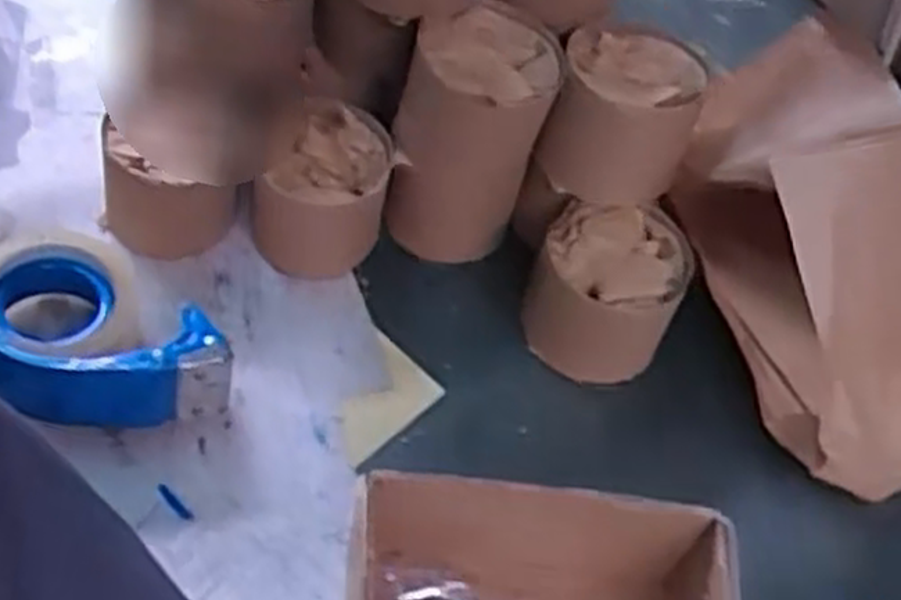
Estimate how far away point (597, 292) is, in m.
0.675
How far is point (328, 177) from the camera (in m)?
0.711
